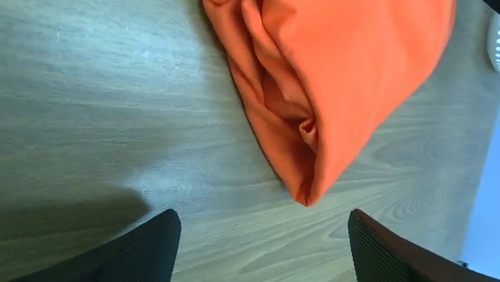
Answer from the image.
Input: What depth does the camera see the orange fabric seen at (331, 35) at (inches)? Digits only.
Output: 6.7
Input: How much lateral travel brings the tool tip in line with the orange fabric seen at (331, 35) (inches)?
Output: right: 1.3
